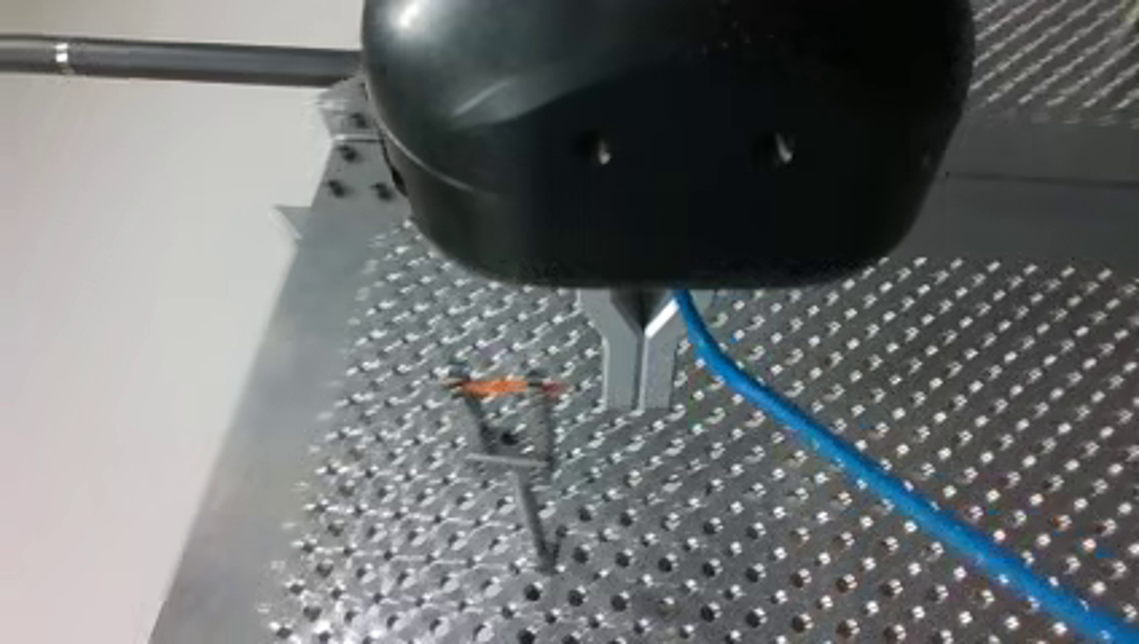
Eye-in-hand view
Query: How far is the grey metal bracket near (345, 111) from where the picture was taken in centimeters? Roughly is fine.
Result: 58
